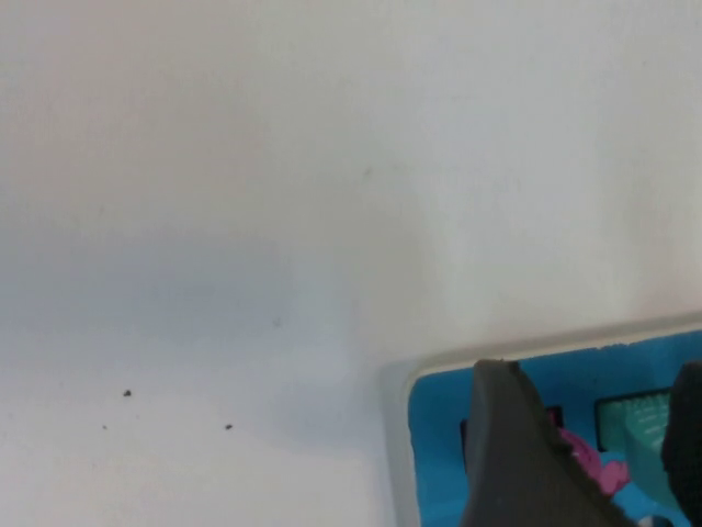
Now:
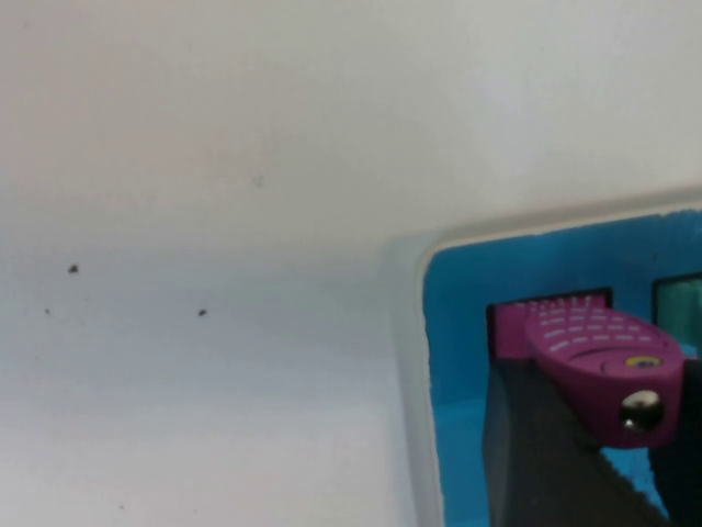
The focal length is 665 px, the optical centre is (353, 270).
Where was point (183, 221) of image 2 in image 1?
[215, 354]
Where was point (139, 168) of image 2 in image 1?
[182, 314]
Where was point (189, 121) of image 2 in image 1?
[222, 277]
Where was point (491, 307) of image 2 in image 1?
[464, 422]
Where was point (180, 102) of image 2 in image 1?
[215, 263]
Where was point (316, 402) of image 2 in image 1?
[321, 503]
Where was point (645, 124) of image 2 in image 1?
[580, 276]
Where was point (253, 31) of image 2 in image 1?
[273, 210]
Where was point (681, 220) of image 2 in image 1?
[613, 351]
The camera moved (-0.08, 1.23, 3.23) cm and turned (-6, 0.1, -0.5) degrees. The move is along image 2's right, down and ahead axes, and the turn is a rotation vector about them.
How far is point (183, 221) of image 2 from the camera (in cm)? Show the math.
Match in image 1: (215, 354)
Lens distortion: small
Without the rotation = (215, 354) rotated by (6, -0.1, 0.5) degrees = (214, 283)
Shift in y = 283 - 221 = 62 px
Pixels from centre = 283 - 270 = 13 px
Depth = (focal length * move down - pixels from centre * move ahead) / shift = (665 * 1.23 - 13 * 3.23) / 62 = (817.95 - 41.99) / 62 = 775.96 / 62 = 12.5 cm
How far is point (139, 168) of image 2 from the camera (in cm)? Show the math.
Match in image 1: (182, 314)
Lens distortion: small
Without the rotation = (182, 314) rotated by (6, -0.1, 0.5) degrees = (181, 243)
Shift in y = 243 - 168 = 75 px
Pixels from centre = 243 - 270 = -27 px
Depth = (focal length * move down - pixels from centre * move ahead) / shift = (665 * 1.23 - (-27) * 3.23) / 75 = (817.95 - (-87.21)) / 75 = 905.16 / 75 = 12.1 cm
